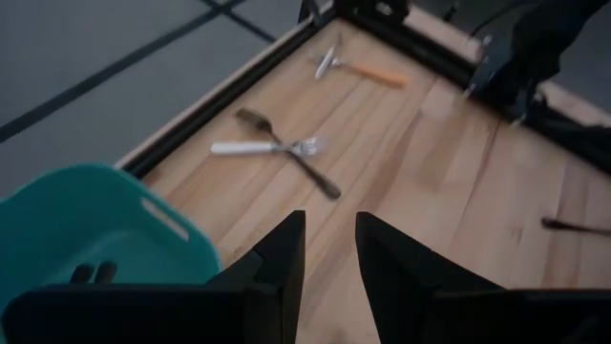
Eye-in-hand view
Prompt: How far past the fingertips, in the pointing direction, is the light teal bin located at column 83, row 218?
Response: 0.179 m

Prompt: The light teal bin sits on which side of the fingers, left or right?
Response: Left

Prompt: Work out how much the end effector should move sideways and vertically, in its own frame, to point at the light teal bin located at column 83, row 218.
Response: Left 0.238 m and down 0.092 m

